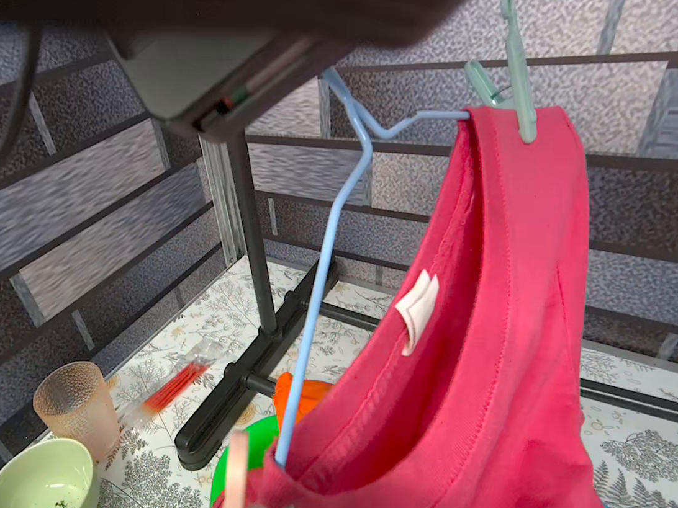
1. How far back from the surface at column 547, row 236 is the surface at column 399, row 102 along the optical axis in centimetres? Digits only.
33.8
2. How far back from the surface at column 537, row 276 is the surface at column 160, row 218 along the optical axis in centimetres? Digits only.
42.6
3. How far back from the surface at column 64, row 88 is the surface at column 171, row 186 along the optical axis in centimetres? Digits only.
19.5
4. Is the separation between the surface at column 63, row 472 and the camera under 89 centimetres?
yes
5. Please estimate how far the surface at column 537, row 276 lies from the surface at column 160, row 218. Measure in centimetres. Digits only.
58.5
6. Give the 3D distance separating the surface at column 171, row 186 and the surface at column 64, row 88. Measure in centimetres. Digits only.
22.2
